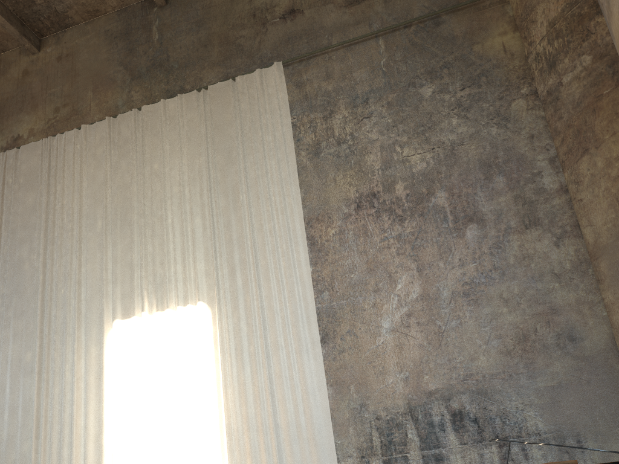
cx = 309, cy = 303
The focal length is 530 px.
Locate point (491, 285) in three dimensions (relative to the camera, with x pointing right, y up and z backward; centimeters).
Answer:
(262, 26, -767)

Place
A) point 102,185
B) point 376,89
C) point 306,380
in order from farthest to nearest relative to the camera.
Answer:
1. point 102,185
2. point 376,89
3. point 306,380

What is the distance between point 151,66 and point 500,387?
903 cm

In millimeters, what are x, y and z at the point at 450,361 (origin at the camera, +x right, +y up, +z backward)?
(1995, -821, -7541)

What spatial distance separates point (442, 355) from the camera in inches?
299

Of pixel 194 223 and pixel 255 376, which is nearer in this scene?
pixel 255 376

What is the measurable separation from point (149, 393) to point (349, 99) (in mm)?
5986

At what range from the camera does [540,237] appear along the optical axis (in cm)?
765

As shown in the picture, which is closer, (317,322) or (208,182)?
(317,322)

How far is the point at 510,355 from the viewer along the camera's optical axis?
24.1ft

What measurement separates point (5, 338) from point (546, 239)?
9320mm

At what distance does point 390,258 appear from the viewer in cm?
821

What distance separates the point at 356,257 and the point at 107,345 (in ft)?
14.7

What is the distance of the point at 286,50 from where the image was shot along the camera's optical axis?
9.89 metres

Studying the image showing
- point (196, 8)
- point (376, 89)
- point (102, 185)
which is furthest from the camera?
point (196, 8)

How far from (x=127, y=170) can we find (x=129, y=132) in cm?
84

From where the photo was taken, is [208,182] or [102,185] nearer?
[208,182]

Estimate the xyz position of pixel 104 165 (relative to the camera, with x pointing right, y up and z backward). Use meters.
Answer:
(-3.91, 2.65, -10.14)

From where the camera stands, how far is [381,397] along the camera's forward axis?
7681 mm

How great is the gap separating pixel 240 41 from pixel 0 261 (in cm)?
629

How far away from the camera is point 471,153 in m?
8.30

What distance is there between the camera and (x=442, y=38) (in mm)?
9006

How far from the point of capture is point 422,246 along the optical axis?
26.6 ft
